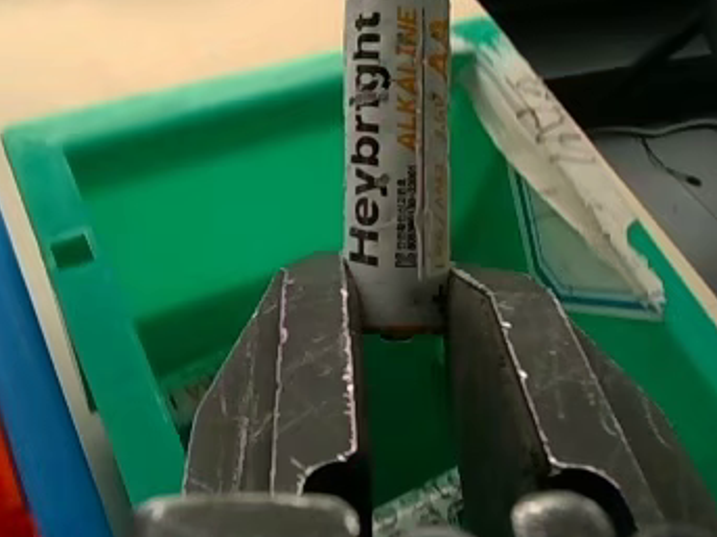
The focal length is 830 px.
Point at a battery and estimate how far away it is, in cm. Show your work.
Position in the image: (394, 143)
Endpoints: (345, 146), (448, 146)
Size in pixels = 448 - 345 = 103 px
True size ~ 1.3 cm
Distance = focal length * true size / size in pixels = 830 * 1.3 / 103 = 10.5 cm
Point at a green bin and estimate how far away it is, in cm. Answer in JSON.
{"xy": [203, 214], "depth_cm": 19.8}
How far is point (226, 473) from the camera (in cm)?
6.3
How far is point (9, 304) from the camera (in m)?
0.169
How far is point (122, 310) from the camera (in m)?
0.155
